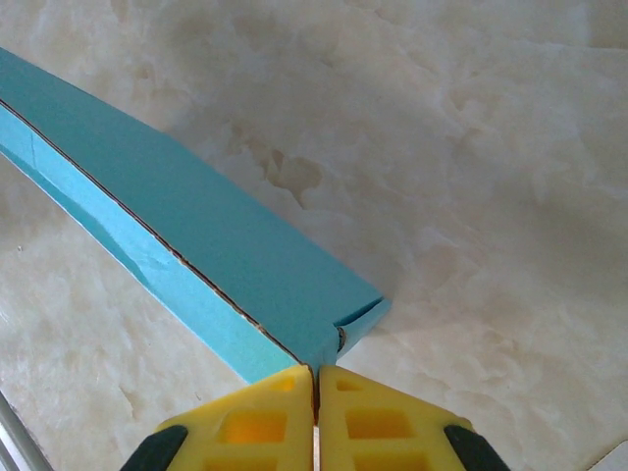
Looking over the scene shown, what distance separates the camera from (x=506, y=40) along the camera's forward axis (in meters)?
0.223

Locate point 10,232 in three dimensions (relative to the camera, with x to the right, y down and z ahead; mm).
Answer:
(-248, -6, 311)

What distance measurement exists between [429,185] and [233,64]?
16.1 cm

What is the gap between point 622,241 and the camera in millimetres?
199

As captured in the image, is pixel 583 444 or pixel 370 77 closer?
pixel 583 444

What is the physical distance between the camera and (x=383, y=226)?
233 mm

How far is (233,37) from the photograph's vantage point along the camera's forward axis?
0.897 ft

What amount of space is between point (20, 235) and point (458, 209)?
1.090ft

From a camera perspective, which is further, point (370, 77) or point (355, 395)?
point (370, 77)

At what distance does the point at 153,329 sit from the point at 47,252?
114mm

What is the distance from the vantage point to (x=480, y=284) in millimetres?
215

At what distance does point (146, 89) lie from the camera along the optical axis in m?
0.289

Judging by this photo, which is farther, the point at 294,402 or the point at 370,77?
the point at 370,77

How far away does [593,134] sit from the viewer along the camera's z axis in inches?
8.15

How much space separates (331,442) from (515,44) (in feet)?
0.805

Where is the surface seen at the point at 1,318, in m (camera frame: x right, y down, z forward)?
(-0.250, 0.063, 0.305)

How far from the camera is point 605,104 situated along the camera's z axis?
0.207 m
